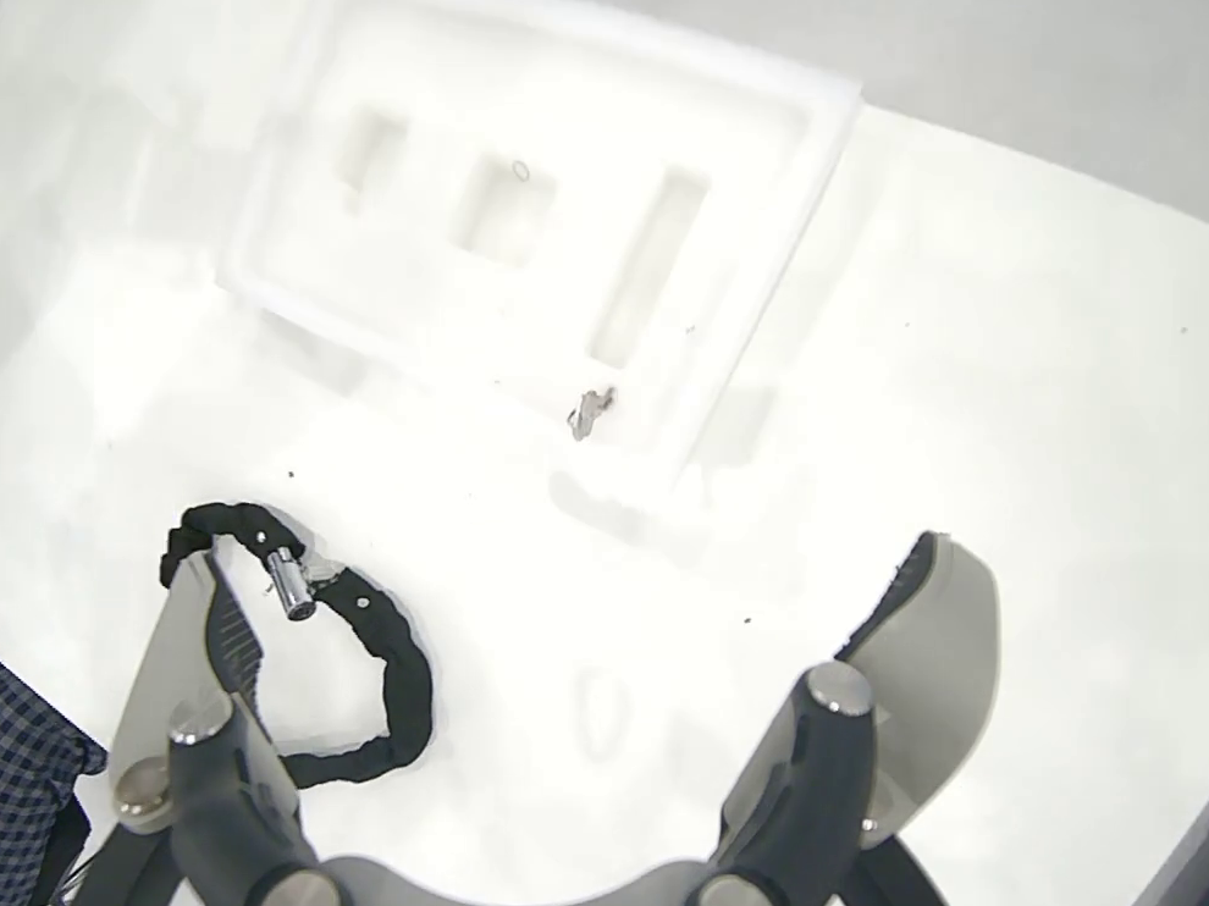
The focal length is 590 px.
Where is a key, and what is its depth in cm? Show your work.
Location: (592, 409)
Edge pixels: (572, 432), (609, 386)
Apparent size = √((609 - 572)² + (432 - 386)²) = 59 px
Real size ≈ 3.1 cm
Depth = focal length · real size / apparent size = 590 · 3.1 / 59 = 31.0 cm
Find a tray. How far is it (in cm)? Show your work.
Location: (578, 22)
Edge pixels: (462, 373), (603, 8)
Apparent size = √((603 - 462)² + (373 - 8)²) = 391 px
Real size ≈ 19.6 cm
Depth = focal length · real size / apparent size = 590 · 19.6 / 391 = 29.6 cm
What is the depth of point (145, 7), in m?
0.41
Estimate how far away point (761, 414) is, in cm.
30.6
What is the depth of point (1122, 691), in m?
0.26
